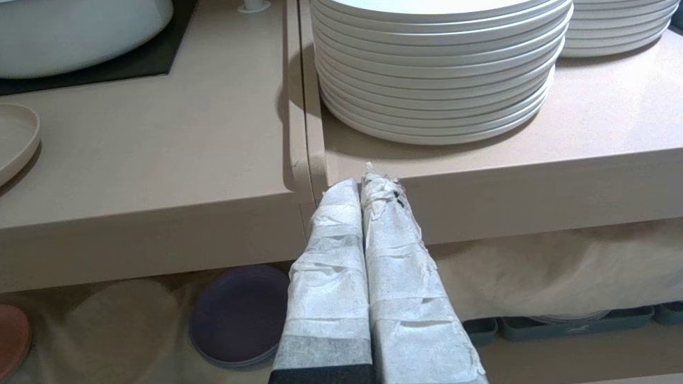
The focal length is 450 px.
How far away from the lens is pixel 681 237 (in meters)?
0.68

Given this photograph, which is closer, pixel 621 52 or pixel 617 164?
pixel 617 164

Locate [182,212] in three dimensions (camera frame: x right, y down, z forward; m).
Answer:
(-0.143, 0.019, 0.398)

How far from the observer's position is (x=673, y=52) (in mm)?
526

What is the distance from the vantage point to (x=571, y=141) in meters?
0.42

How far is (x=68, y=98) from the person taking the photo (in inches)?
22.40

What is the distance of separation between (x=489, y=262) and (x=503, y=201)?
0.854 feet

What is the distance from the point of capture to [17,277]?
0.44 meters

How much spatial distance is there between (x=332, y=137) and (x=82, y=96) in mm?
352

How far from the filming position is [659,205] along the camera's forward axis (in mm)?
463

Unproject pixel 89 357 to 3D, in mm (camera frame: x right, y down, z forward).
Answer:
(-445, 292, 756)

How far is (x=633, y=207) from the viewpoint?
45.7 cm

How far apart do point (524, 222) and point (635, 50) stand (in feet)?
0.86

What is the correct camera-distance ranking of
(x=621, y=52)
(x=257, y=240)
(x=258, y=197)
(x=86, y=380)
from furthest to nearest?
(x=86, y=380) > (x=621, y=52) > (x=257, y=240) > (x=258, y=197)

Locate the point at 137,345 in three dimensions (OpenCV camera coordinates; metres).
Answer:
(-0.358, 0.271, 0.761)

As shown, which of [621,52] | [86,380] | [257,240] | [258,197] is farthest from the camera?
[86,380]

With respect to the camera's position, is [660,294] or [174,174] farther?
[660,294]

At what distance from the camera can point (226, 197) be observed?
0.40m

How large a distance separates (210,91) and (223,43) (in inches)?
5.58

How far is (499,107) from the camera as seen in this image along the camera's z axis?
0.40m

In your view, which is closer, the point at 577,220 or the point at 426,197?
the point at 426,197

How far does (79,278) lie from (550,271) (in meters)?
0.62

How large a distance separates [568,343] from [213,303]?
633mm
